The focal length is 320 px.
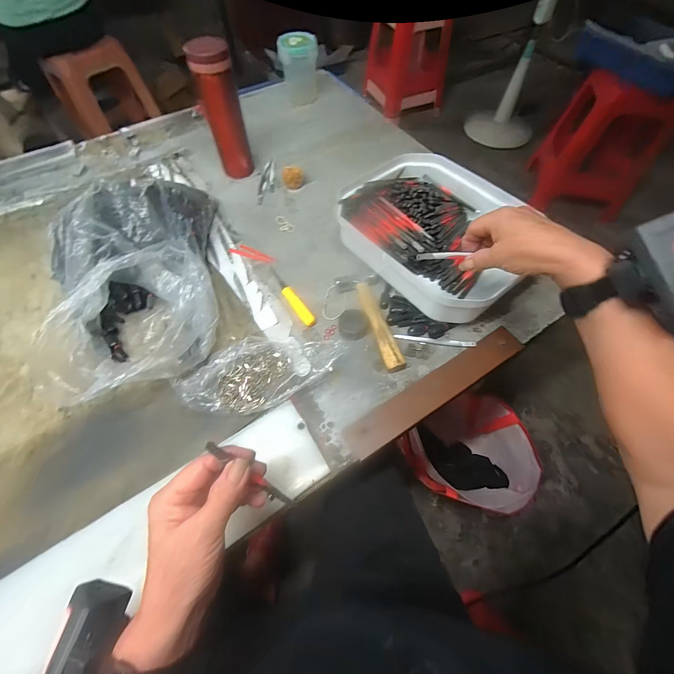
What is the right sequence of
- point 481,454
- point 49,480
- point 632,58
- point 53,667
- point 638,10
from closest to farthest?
1. point 53,667
2. point 49,480
3. point 481,454
4. point 632,58
5. point 638,10

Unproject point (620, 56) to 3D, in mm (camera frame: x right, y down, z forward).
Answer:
(1057, -1046, 1179)

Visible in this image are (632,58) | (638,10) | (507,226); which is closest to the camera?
(507,226)

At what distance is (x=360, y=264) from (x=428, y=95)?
1.880 meters

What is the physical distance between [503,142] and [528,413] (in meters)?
1.540

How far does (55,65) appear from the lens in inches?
52.12

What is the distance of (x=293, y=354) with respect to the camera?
0.407m

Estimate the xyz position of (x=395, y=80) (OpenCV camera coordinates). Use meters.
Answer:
(0.328, -1.433, 1.765)

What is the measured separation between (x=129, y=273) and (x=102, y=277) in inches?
2.90

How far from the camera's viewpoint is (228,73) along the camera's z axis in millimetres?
476

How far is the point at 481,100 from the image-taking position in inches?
73.75

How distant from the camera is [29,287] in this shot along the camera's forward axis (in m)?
0.466

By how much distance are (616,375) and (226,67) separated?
2.022 feet

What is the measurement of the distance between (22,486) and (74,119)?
1.780 m

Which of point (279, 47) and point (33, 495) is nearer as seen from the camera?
point (33, 495)

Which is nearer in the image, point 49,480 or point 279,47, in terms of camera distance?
point 49,480

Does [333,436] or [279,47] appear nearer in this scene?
[333,436]

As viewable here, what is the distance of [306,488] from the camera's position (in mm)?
326

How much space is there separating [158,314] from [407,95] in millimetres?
2016

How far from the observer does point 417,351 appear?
1.349 feet

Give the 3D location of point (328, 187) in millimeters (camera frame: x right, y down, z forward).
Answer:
(-17, -280, 594)

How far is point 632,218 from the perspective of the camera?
4.559 ft

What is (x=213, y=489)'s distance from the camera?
230 mm
